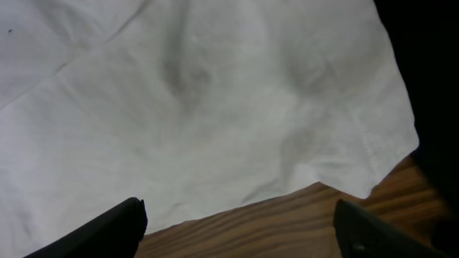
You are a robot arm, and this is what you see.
Give the along-axis distance from the fingertip plane to the white cloth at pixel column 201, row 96. Use a full sentence. -> Measured along the approach axis, the fingertips are short of the white cloth by 61 mm.
For a straight-on approach to the white cloth, what lateral and vertical repositioning does the gripper need first? Use a full sentence. -> For the TCP to aim directly at the white cloth, the required in-plane correction is 22 mm left and 25 mm up.
